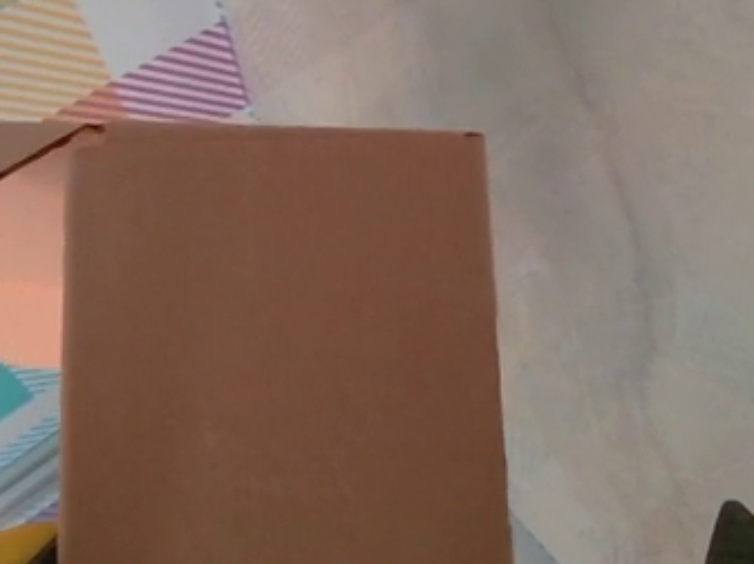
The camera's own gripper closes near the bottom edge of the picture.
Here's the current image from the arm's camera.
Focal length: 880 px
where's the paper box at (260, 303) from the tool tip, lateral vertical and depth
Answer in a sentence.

To bring the fingertips to the paper box, the gripper must move 0.014 m to the left, 0.029 m up and 0.005 m forward.

